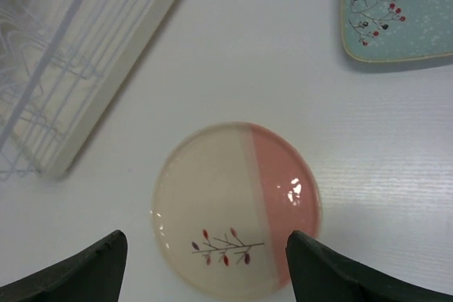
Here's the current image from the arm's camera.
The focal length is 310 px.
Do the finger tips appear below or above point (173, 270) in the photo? above
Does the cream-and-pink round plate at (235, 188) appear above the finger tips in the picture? yes
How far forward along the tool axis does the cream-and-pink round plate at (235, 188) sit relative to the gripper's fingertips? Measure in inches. 6.5 in
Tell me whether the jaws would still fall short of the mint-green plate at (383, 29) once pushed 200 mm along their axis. yes
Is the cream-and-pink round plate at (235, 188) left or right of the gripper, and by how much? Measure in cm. right by 3.3 cm
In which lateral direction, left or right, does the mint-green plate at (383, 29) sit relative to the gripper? right
